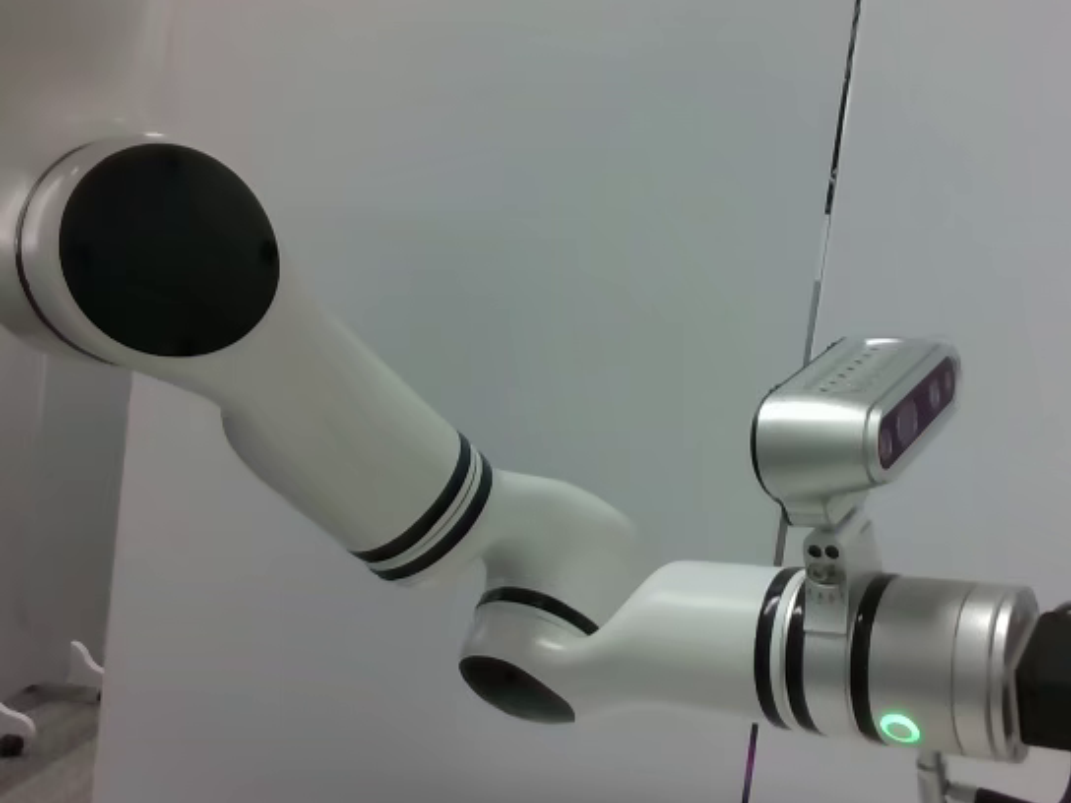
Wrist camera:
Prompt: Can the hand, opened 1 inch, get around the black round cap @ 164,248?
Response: No

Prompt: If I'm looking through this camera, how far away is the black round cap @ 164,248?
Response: 337 millimetres

